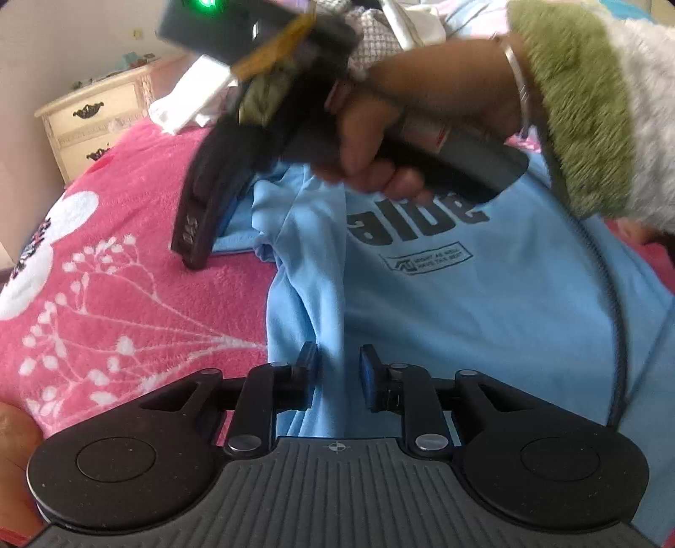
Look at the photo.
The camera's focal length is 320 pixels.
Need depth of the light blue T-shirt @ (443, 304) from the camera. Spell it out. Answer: Twenty centimetres.
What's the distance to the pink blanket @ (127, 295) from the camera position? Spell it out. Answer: Nineteen centimetres.
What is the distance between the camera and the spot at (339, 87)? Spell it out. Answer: Thirteen centimetres.
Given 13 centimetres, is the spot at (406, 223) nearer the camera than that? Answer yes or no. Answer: No.
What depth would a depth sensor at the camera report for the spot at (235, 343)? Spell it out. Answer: Seventeen centimetres.
